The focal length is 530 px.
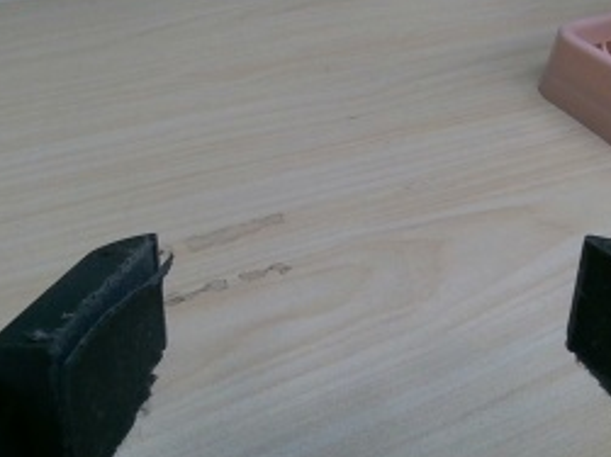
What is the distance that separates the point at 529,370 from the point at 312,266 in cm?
8.2

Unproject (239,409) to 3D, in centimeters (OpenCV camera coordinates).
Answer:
(-2.0, 5.4, 15.8)

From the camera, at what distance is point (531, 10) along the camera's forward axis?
0.357 meters

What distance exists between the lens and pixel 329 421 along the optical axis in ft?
0.505

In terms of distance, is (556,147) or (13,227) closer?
(13,227)

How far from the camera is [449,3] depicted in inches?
14.53

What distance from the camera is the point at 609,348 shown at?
3.34 inches

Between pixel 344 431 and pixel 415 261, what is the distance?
0.235 ft

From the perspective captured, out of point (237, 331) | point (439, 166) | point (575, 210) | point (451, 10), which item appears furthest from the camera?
point (451, 10)

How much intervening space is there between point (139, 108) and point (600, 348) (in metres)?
0.251

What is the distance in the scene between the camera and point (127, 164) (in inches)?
9.70

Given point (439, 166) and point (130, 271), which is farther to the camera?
point (439, 166)

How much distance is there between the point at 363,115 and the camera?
0.270 m

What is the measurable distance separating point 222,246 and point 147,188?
52 millimetres

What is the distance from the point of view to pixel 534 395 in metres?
0.158

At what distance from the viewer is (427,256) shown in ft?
0.654

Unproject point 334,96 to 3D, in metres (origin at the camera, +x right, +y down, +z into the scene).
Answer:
(0.016, -0.071, 0.285)

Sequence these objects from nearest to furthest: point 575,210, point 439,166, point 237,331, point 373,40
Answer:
point 237,331 → point 575,210 → point 439,166 → point 373,40

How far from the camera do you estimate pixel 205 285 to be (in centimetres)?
19.3

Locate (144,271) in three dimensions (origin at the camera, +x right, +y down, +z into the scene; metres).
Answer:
(-0.026, 0.007, 0.087)

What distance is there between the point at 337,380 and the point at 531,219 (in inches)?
4.25

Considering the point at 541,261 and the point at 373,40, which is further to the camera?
the point at 373,40

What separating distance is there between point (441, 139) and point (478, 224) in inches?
2.33
